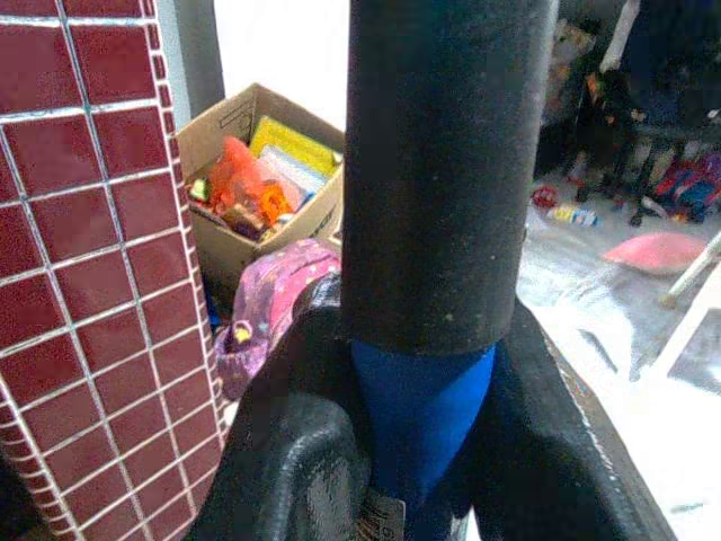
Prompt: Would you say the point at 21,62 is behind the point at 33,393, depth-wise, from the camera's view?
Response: no

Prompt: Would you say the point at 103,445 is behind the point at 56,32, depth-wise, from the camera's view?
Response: yes

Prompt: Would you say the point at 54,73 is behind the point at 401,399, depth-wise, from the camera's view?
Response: yes

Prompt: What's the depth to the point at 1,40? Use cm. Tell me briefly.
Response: Around 25.3 centimeters.

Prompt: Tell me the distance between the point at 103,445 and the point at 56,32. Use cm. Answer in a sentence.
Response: I get 32.5 centimeters.

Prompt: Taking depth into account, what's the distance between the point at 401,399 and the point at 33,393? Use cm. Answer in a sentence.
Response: The distance is about 37.7 centimeters.

